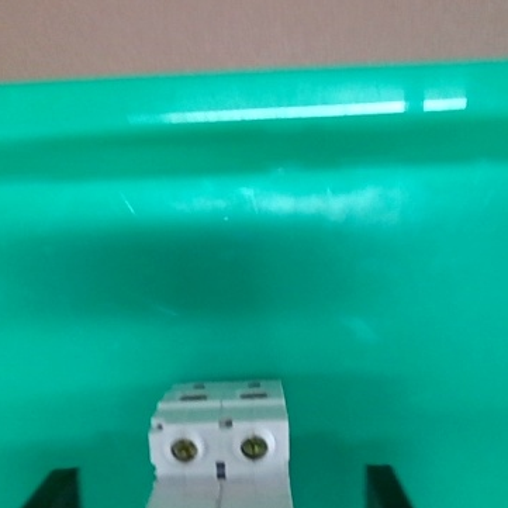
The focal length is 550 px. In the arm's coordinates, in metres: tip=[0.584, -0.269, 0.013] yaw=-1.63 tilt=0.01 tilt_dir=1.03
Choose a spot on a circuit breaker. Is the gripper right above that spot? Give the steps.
Circuit breaker: pixel (217, 498)
Spot straight below the gripper: (222, 481)
Offset right in the picture ≈ 0.001 m
Offset up in the picture ≈ 0.011 m (measured parallel to the ground, though from here the point appears below the landing spot)
Picture right, in the arm's axes = (cos(yaw), sin(yaw)) = (cos(-1.63), sin(-1.63)) = (-0.059, -0.998)
Picture up, in the arm's axes = (-sin(yaw), cos(yaw)) = (0.998, -0.059)
Move = offset right × picture right + offset up × picture up = 0.001 × (-0.059, -0.998) + 0.011 × (0.998, -0.059) = (0.011, -0.002) m
Target = tip + move = (0.584, -0.269) + (0.011, -0.002) = (0.595, -0.271) m
Distance to move = √(0.011² + (-0.002)²) = 0.011 m
Lined up (within 0.02 m)? 0.011 < 0.02, so yes
